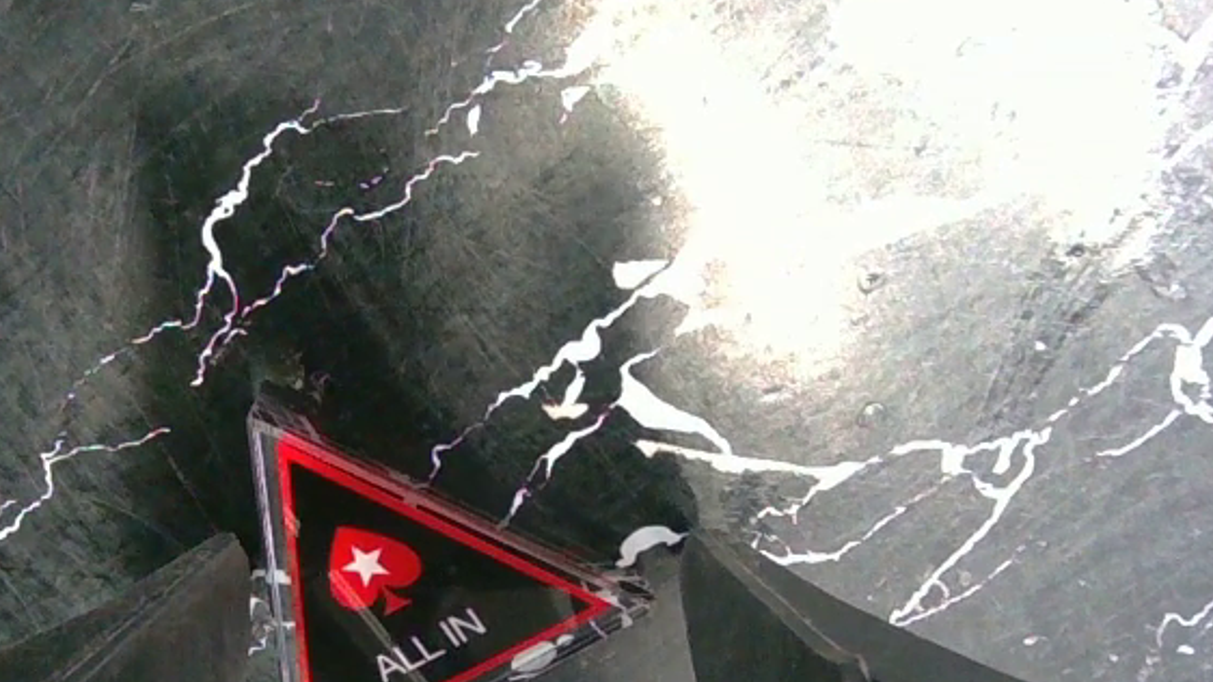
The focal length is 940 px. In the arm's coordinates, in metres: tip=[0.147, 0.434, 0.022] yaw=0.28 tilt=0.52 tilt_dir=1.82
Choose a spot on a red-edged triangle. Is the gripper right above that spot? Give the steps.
Red-edged triangle: pixel (415, 622)
Where the gripper would land: (466, 545)
Error right in the picture ≈ -0.008 m
Error up in the picture ≈ -0.012 m
Picture right, in the arm's axes = (cos(yaw), sin(yaw)) = (cos(0.28), sin(0.28)) = (0.961, 0.276)
Picture up, in the arm's axes = (-sin(yaw), cos(yaw)) = (-0.276, 0.961)
Move = error right * picture right + error up * picture up = -0.008 * (0.961, 0.276) + (-0.012) * (-0.276, 0.961) = (-0.004, -0.014) m
Target = tip + move = (0.147, 0.434) + (-0.004, -0.014) = (0.143, 0.420) m
Distance to move = sqrt((-0.004)^2 + (-0.014)^2) = 0.015 m
Lined up (within 0.02 m)? 0.015 < 0.02, so yes
